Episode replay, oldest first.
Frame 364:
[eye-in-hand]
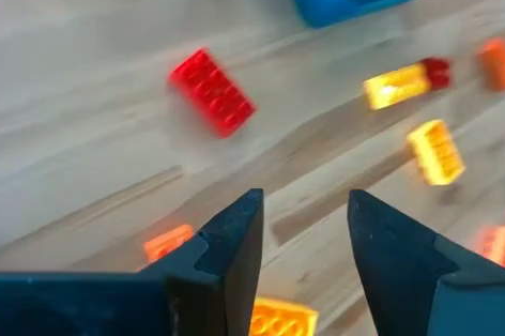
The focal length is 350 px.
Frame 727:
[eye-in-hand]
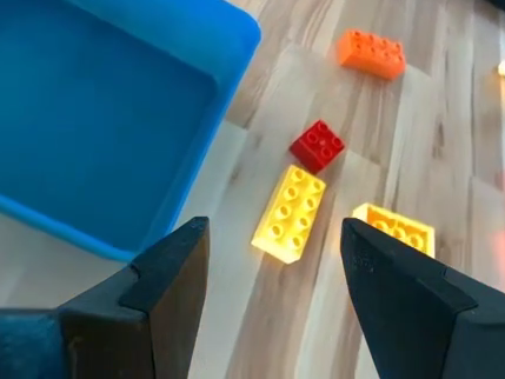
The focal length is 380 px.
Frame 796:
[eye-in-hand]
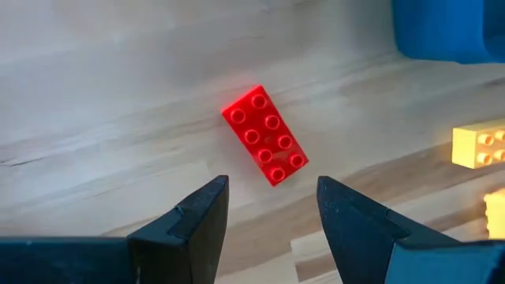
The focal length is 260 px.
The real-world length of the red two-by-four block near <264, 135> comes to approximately 6 cm.
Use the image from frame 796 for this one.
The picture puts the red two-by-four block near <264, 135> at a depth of 17 cm.
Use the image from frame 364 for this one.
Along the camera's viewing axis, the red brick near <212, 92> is 26 cm out.
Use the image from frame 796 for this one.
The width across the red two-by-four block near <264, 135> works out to 3 cm.
